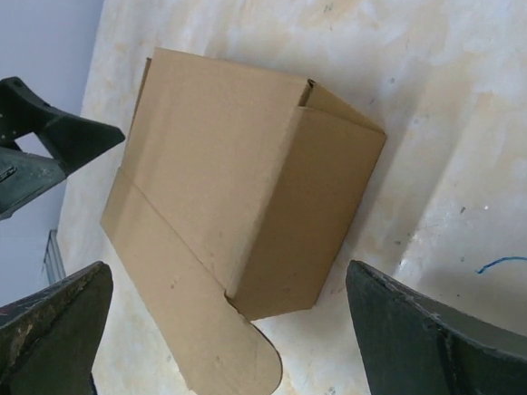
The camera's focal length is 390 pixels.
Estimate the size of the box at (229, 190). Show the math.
True span ≈ 13.9 cm
Edge pixels: (167, 343), (278, 72)
Apparent span = √((278 − 167)² + (343 − 72)²) = 293 px
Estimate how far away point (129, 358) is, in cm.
39.1
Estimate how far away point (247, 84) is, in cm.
17.2
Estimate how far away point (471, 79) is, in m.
0.144
